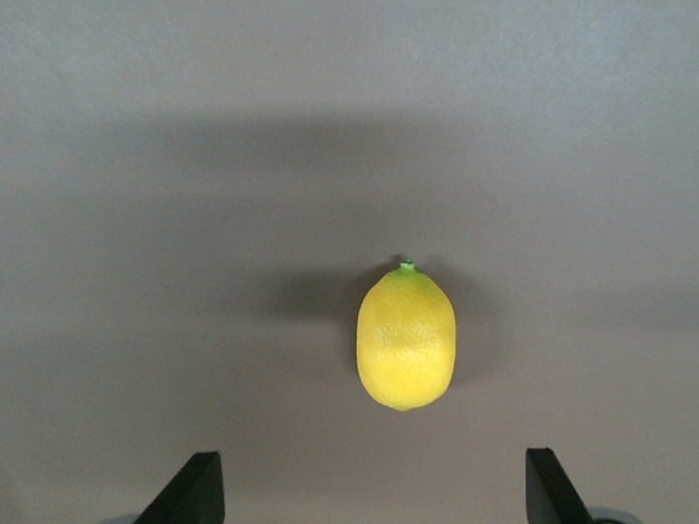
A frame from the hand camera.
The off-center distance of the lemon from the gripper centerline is 0.01 m to the right.
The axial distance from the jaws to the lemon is 0.13 m.
